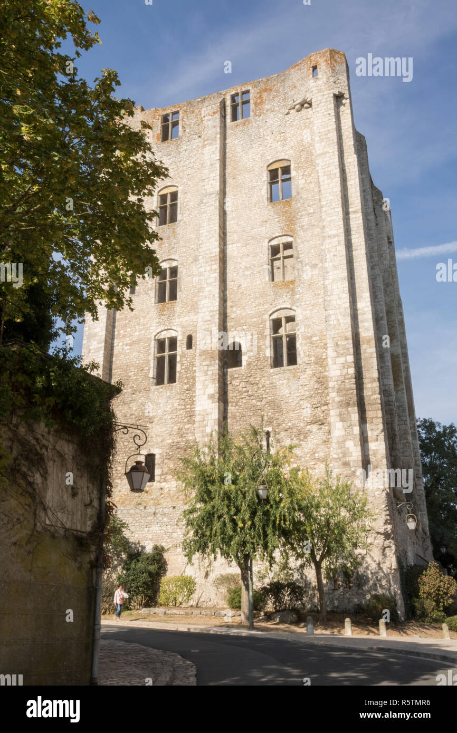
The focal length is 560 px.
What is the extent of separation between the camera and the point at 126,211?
27.8ft

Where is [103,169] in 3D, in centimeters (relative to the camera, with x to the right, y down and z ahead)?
(-193, -303, 868)

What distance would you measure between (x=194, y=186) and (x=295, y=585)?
19.0m

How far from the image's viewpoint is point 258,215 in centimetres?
2603

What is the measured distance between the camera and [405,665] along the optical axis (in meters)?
9.48

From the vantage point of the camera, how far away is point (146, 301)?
89.5 feet

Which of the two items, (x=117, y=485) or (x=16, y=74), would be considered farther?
(x=117, y=485)

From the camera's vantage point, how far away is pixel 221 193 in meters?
27.1

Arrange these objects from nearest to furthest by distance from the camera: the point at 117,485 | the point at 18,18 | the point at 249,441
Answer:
the point at 18,18, the point at 249,441, the point at 117,485

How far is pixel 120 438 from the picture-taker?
83.1 ft

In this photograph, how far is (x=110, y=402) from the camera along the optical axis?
8797 millimetres

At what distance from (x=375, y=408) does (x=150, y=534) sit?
10284mm

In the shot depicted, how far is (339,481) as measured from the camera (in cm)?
1877

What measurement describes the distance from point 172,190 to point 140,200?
67.0 feet

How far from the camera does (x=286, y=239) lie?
25.1m

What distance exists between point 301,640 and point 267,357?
1219 cm

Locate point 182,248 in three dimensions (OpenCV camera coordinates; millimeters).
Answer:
(-2202, -5714, 27219)

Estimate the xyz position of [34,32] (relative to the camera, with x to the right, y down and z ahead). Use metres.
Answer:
(-2.59, -4.45, 7.51)

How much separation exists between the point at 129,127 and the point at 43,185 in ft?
7.18

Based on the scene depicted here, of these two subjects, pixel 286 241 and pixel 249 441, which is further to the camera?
pixel 286 241

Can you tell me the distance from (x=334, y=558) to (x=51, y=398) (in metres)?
14.2

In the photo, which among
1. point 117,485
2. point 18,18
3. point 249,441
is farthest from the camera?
point 117,485
